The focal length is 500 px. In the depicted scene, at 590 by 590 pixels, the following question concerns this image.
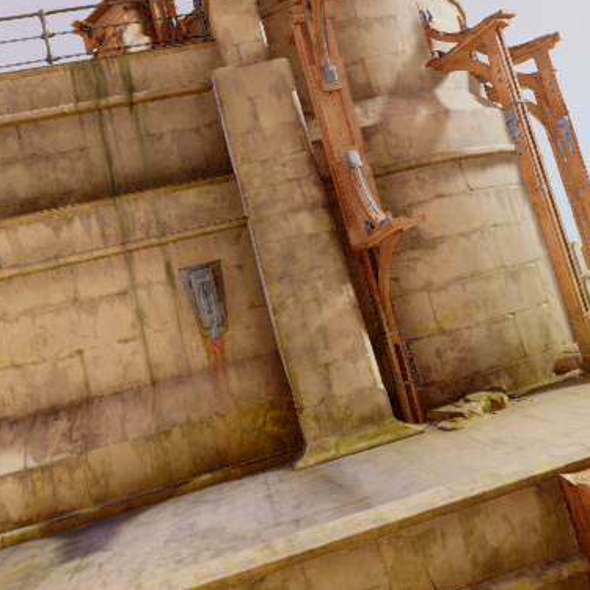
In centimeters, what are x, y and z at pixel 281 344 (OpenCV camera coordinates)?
(-16, 59, 631)

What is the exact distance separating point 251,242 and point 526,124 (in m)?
4.05

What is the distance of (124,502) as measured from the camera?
5.92m

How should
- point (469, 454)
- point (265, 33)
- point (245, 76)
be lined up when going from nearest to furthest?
point (469, 454), point (245, 76), point (265, 33)

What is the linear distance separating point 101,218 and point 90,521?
12.0 feet

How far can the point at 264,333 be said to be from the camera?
6.79 m

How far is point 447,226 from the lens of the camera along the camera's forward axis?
687cm

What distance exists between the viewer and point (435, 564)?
403 cm

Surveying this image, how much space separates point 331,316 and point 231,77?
3.59 metres

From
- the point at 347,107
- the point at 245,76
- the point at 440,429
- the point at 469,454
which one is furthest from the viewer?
the point at 245,76

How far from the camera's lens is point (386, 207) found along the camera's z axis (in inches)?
268

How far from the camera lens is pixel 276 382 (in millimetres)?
6491

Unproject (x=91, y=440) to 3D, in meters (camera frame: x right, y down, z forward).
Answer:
(-2.41, 1.69, 6.10)

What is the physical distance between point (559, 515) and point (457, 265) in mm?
3428

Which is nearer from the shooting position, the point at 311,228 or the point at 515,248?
the point at 311,228

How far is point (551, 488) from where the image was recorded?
4.19 m

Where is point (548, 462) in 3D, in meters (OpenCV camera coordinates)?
(2.07, 1.35, 4.24)

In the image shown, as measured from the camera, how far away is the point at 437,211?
6.86 metres

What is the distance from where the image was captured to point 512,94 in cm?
667

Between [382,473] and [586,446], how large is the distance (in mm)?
1809

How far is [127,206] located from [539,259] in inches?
235

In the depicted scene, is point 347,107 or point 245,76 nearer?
point 347,107

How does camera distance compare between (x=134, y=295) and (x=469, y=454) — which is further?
(x=134, y=295)
